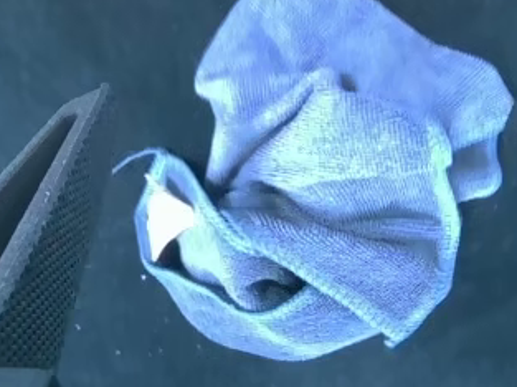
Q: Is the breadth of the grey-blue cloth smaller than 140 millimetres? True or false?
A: True
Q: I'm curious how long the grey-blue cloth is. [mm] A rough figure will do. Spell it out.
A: One hundred forty-three millimetres
